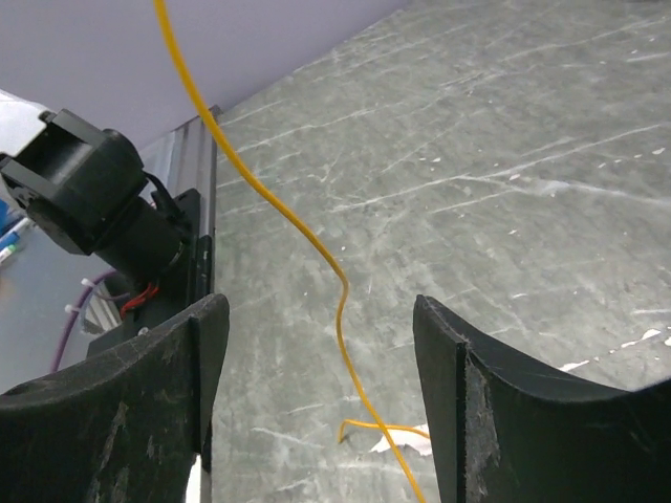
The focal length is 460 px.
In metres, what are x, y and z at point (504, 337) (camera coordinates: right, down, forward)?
(0.091, 0.046, 0.243)

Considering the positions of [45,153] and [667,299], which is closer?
[667,299]

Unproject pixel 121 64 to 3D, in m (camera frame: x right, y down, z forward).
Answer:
(-0.276, -0.241, 0.581)

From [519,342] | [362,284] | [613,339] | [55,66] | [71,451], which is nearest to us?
[71,451]

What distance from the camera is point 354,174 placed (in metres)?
0.395

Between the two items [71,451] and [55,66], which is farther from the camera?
[55,66]

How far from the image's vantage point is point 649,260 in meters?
0.233

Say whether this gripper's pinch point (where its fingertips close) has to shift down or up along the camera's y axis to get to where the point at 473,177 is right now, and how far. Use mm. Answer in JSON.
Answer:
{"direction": "up", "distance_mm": 71}

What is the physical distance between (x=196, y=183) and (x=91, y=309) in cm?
17.4

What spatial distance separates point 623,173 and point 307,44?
0.449m

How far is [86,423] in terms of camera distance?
6.7 centimetres

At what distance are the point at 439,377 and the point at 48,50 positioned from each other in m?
0.641

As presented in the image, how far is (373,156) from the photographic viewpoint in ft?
1.307

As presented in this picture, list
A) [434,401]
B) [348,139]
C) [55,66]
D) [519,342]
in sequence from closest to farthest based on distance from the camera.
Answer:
[434,401] → [519,342] → [348,139] → [55,66]

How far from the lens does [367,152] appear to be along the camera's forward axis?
408mm

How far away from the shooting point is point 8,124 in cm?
31.7

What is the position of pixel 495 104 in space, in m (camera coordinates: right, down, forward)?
(0.130, -0.120, 0.368)

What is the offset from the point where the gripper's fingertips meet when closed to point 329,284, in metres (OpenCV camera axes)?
(0.001, 0.006, 0.177)

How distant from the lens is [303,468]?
9.78 inches

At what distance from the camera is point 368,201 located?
36.5 cm

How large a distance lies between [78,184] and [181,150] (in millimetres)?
292

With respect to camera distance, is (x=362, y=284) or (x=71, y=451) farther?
(x=362, y=284)

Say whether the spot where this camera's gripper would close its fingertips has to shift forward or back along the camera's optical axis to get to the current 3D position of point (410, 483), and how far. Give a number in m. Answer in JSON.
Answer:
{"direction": "forward", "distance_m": 0.070}

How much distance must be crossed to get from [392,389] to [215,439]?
12.1 cm

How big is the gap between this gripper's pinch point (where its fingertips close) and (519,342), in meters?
0.138

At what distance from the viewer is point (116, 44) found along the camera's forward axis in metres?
0.564
